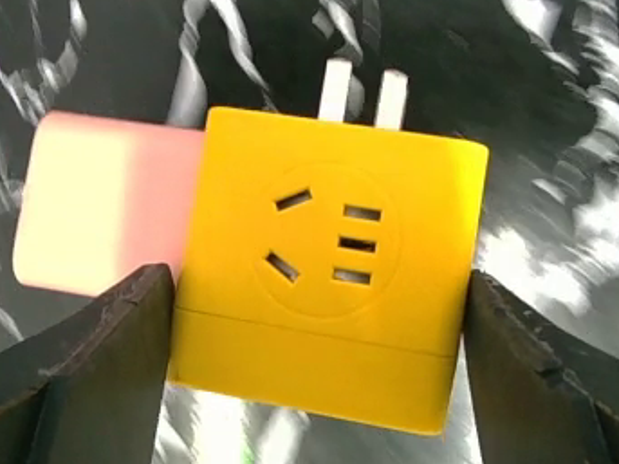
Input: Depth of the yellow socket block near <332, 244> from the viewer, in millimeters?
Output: Estimated at 141 millimeters.
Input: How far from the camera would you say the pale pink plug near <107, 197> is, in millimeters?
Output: Roughly 157 millimeters from the viewpoint.
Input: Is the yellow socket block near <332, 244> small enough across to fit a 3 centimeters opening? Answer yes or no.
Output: no
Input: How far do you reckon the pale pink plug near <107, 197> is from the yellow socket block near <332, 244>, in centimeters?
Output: It's about 5.4 centimeters.
